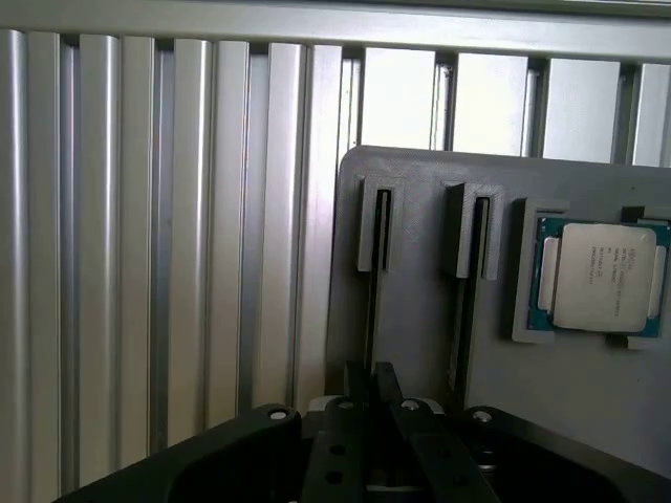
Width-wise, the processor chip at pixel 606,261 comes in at 38 mm.
